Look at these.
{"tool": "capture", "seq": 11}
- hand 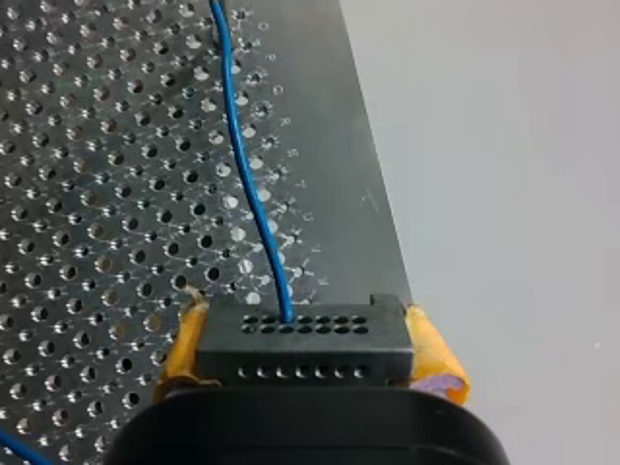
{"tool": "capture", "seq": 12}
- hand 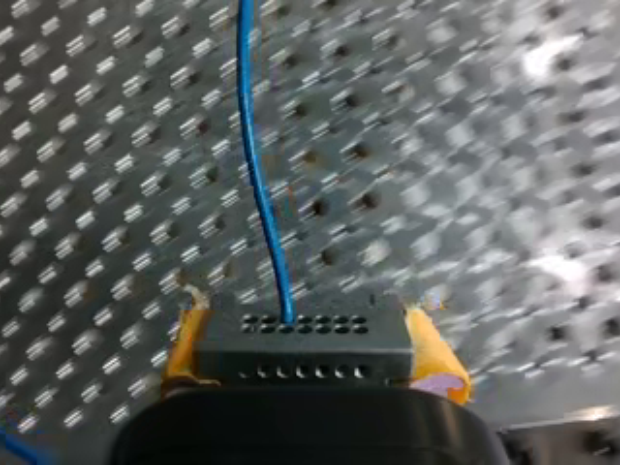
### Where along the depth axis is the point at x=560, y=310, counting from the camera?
217 mm

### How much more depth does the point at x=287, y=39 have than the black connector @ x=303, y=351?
117 mm

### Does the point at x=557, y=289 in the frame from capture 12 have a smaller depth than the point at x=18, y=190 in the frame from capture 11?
yes

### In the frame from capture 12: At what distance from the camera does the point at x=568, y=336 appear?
216 mm

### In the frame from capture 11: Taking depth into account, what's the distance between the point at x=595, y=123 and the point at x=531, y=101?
42 mm

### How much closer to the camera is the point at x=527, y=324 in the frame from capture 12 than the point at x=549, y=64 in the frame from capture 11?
156 mm

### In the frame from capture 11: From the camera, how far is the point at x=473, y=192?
362 mm

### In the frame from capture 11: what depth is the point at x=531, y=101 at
370 mm

